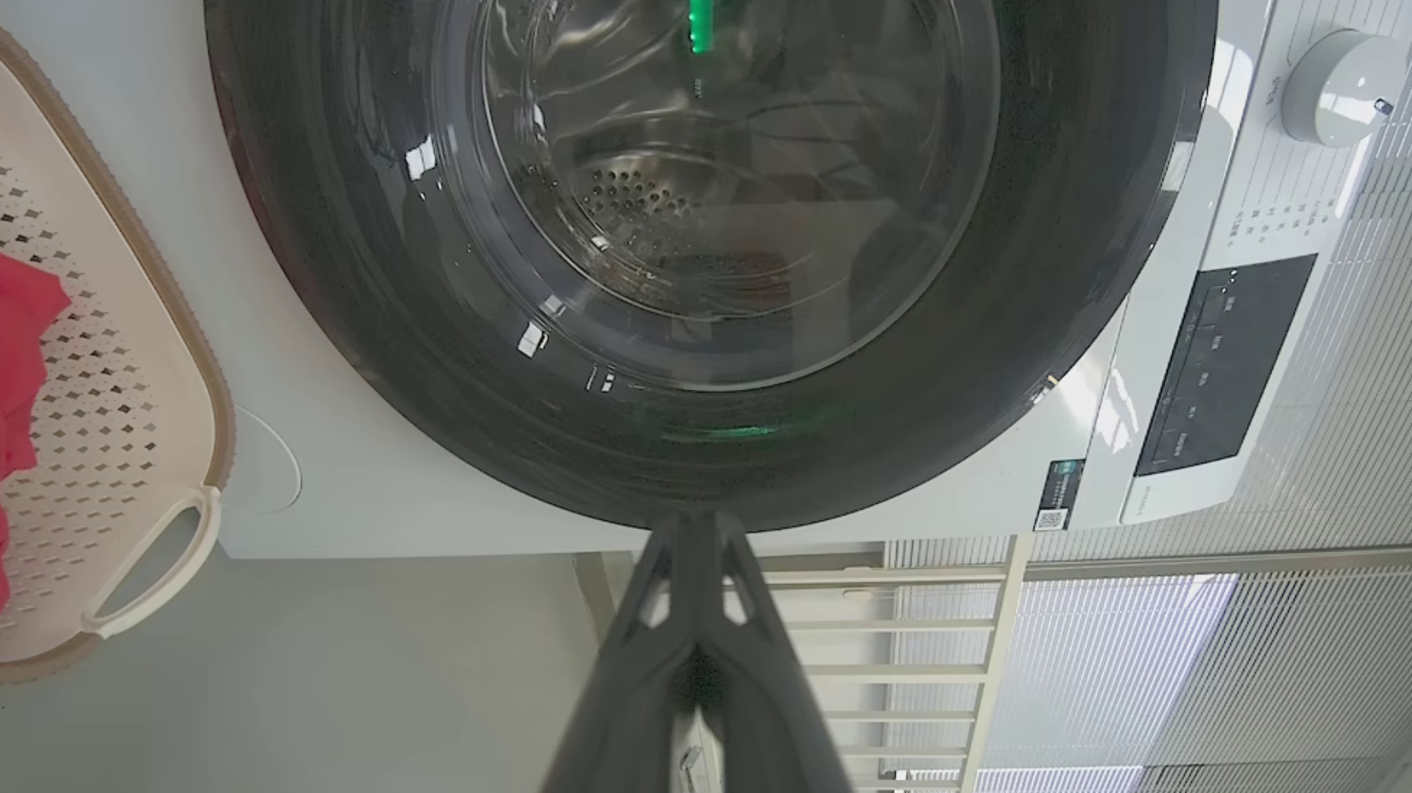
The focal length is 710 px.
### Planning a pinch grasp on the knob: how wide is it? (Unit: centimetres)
5 centimetres.

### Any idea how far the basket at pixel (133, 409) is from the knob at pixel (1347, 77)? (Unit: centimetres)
69 centimetres.

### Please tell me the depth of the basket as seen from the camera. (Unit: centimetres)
42 centimetres.

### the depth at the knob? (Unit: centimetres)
33 centimetres.

